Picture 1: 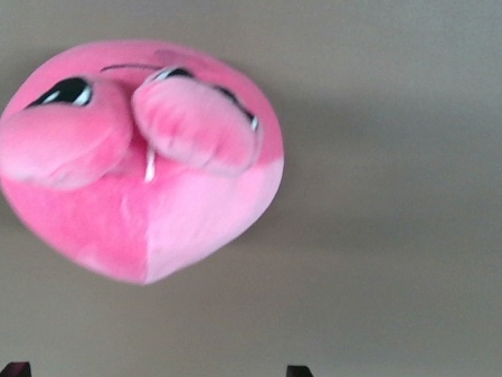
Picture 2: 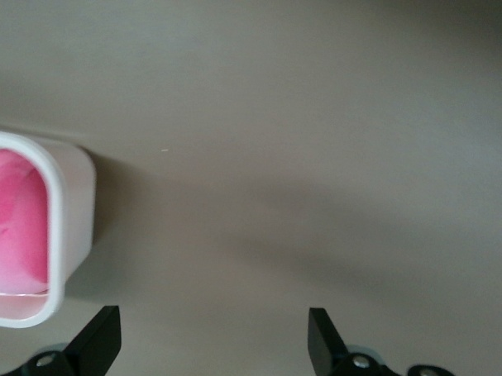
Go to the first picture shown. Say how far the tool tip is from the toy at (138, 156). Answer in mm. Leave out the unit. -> 99
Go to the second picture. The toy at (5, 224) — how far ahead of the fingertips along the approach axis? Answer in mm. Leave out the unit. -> 223
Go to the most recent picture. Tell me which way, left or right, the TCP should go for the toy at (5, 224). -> left
